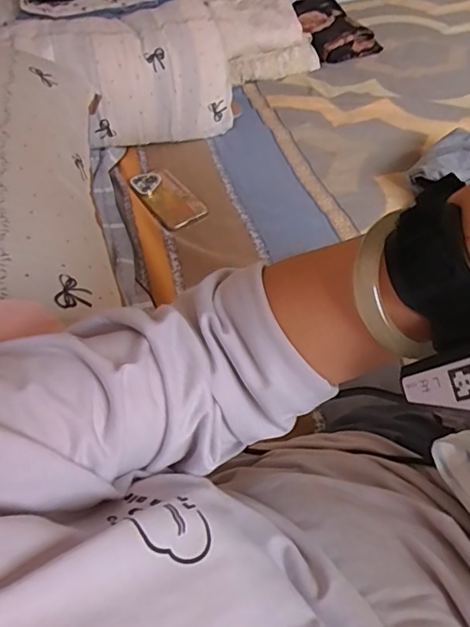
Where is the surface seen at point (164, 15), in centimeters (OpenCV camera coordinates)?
(-12.6, -53.6, 89.8)

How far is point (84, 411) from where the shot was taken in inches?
9.17

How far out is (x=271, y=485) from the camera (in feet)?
1.253

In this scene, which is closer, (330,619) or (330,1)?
(330,619)

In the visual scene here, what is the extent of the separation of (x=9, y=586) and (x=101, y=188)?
80.1 cm

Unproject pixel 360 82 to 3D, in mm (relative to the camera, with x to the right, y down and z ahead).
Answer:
(271, -502, 1093)

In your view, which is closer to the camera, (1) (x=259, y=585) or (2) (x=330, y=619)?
(1) (x=259, y=585)

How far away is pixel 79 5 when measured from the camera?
0.910 meters

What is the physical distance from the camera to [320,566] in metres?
0.314

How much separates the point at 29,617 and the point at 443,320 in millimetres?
191

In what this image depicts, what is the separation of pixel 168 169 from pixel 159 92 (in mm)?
135

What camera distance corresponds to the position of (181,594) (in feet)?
0.744

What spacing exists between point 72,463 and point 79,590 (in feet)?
0.163

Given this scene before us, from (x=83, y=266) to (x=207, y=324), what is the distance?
280 millimetres

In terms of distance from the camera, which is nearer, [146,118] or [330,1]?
[146,118]

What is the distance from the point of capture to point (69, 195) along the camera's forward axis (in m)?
0.592

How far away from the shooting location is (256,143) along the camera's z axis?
96.9 cm

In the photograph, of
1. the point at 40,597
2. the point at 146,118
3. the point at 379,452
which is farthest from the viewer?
the point at 146,118

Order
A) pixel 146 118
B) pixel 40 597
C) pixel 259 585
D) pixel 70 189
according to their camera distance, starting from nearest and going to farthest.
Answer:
1. pixel 40 597
2. pixel 259 585
3. pixel 70 189
4. pixel 146 118

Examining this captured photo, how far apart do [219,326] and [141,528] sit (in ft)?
0.349

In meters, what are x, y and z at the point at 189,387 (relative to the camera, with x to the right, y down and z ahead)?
(-0.024, 0.038, 0.269)

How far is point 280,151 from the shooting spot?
93.6 cm

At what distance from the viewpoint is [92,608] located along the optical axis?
20.0cm
